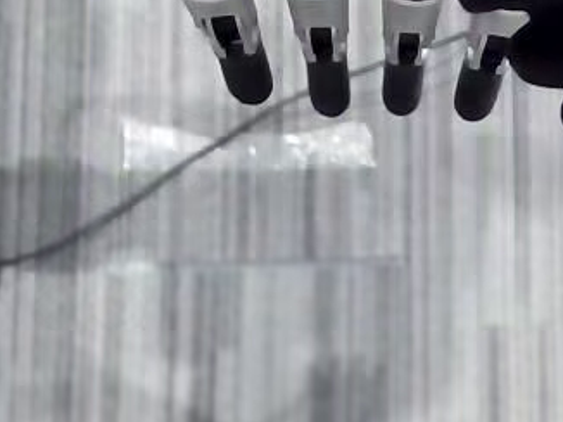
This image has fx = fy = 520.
- the surface at (330,0)/the surface at (178,215) closer to camera: The surface at (330,0).
- the surface at (292,405) distance from viewpoint: 23 inches.
- the surface at (21,18) camera depth: 22 inches.
- the surface at (415,118) depth value: 24 inches.
